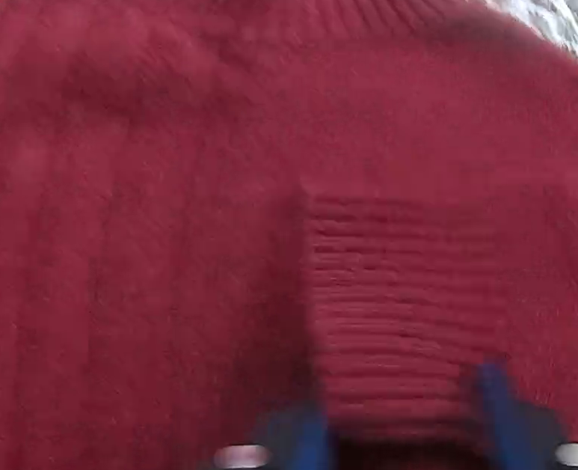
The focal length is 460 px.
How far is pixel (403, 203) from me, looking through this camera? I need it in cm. ~14 centimeters.
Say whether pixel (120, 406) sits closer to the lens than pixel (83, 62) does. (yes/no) Yes.
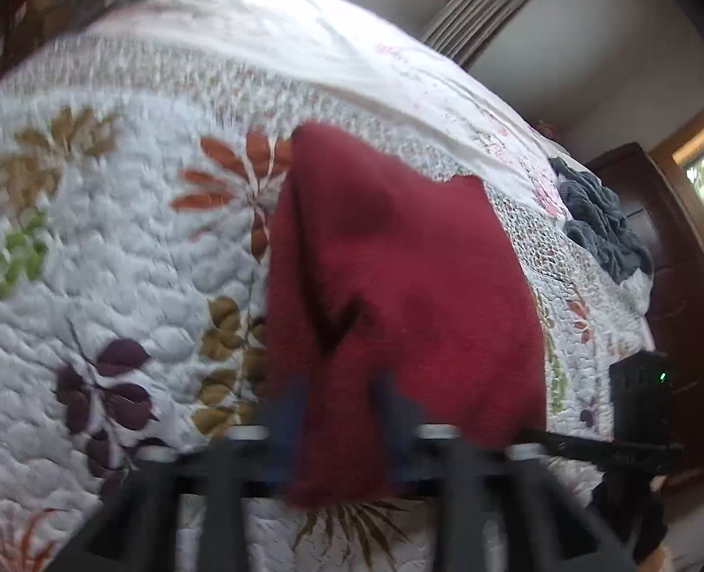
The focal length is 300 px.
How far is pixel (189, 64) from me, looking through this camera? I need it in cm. ~25 centimeters.
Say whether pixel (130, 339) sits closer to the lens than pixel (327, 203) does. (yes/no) Yes.
